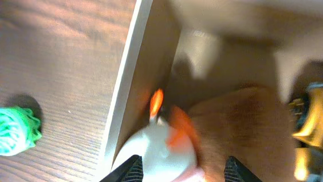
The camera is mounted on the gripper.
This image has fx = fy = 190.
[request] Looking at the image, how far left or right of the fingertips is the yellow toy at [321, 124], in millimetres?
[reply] 98 millimetres right
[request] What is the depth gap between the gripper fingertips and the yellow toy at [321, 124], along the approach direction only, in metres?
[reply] 0.041 metres
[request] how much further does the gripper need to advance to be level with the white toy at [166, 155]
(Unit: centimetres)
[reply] 1.4 centimetres
